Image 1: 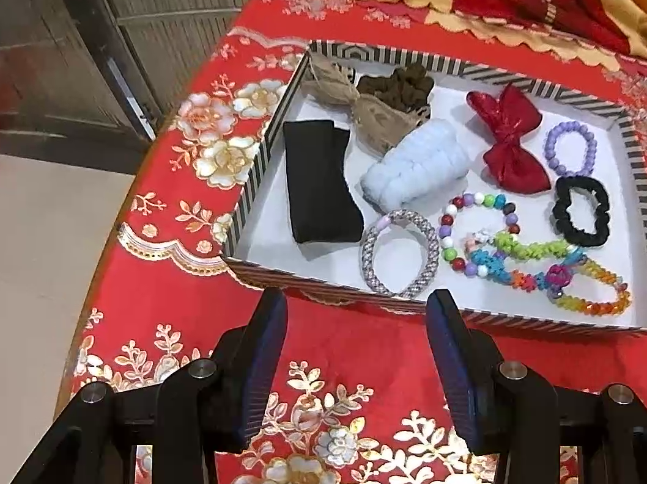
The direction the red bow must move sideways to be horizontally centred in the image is left.
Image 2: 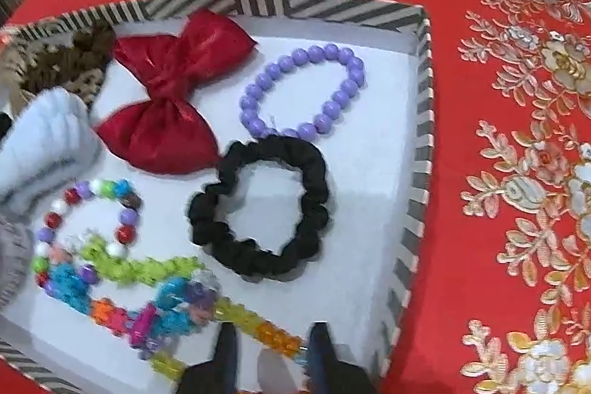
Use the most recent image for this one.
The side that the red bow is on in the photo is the left.
